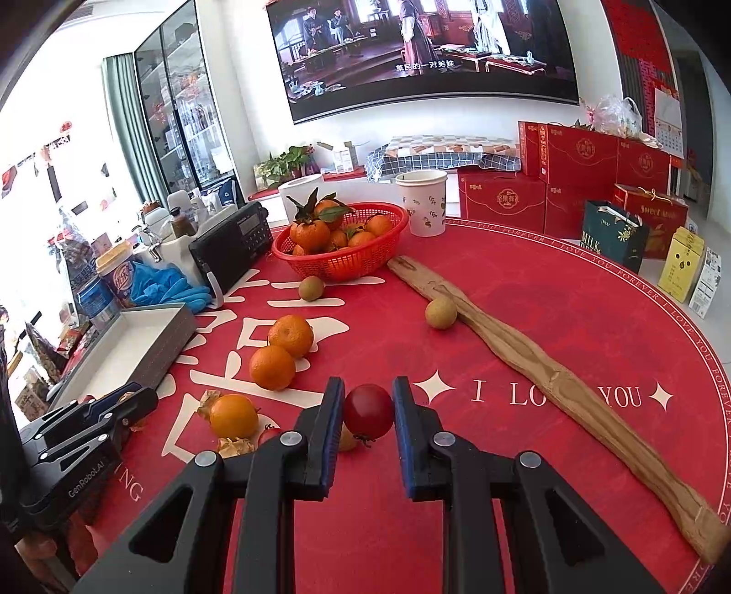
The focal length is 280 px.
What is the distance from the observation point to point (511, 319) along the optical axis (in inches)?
8.87

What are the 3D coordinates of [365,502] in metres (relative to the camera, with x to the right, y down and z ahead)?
(-0.001, 0.108, 0.135)

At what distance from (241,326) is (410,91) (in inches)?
67.30

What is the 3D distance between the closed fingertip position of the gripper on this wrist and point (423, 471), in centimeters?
6.2

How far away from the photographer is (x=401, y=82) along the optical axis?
1261 millimetres

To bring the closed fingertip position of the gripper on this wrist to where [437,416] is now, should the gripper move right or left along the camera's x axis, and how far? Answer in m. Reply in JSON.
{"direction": "right", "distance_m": 0.024}

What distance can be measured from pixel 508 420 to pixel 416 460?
11.6 cm

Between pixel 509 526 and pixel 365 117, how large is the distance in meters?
1.960

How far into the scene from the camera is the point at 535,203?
108.5 centimetres

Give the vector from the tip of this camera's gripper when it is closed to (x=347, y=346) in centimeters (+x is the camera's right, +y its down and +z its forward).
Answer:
(-1.8, -0.8, 11.1)

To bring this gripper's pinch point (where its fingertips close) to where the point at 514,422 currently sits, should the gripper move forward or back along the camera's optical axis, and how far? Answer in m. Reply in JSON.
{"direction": "forward", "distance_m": 0.024}

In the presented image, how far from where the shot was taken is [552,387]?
0.156 m

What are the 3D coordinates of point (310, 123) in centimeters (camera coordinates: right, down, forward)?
(-39.6, -130.3, 160.0)

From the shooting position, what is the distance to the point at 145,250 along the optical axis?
0.355m

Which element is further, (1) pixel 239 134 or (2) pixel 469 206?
(1) pixel 239 134

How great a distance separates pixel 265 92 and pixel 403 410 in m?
2.267

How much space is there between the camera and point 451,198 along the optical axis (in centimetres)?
138.6

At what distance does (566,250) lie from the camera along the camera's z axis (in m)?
0.295

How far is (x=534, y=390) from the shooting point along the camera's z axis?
167 millimetres

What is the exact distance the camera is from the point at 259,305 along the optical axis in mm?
324

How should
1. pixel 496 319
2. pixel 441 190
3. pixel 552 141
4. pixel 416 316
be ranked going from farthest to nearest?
pixel 552 141 > pixel 441 190 > pixel 416 316 > pixel 496 319

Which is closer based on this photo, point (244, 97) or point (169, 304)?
point (169, 304)

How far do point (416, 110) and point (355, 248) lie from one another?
1674 mm

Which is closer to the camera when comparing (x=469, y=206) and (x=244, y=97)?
(x=469, y=206)

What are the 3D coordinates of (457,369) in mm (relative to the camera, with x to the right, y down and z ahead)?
(66, 42, 198)

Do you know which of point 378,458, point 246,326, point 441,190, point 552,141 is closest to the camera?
point 378,458

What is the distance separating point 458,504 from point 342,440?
11.1cm
